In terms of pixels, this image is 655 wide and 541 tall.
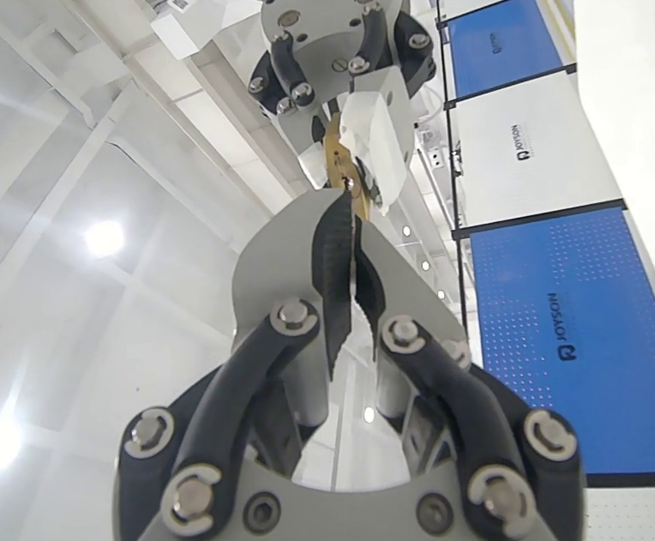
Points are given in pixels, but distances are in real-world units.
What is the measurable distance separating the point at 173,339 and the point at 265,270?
4.517m

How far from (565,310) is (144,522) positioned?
2523 millimetres

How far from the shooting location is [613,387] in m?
1.905

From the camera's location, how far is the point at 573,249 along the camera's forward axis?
92.32 inches

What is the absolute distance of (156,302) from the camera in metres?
4.166

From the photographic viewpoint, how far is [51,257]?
135.55 inches

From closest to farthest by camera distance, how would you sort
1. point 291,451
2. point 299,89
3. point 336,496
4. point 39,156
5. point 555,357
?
1. point 336,496
2. point 291,451
3. point 299,89
4. point 555,357
5. point 39,156

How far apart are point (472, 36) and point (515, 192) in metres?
2.213

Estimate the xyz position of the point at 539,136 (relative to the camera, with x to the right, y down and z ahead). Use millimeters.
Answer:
(1600, -1000, 2880)

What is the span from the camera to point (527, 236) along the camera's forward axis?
8.335 feet

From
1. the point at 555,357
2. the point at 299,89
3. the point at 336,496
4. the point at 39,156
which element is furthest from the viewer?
the point at 39,156

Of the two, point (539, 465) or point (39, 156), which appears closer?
point (539, 465)

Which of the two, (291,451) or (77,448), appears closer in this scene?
(291,451)

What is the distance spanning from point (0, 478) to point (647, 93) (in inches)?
165.32

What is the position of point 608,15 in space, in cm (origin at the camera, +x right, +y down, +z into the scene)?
(31.4, -28.3, 39.7)

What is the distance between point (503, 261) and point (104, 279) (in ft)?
10.962

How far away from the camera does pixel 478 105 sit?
3358mm

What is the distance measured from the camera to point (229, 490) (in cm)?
6.6

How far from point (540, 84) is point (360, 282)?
3831 mm

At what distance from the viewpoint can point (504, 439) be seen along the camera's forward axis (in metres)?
0.070

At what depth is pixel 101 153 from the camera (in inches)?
148.45

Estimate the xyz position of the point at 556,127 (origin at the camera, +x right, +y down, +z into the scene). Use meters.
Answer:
(1.728, -1.070, 2.853)

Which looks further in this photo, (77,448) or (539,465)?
(77,448)
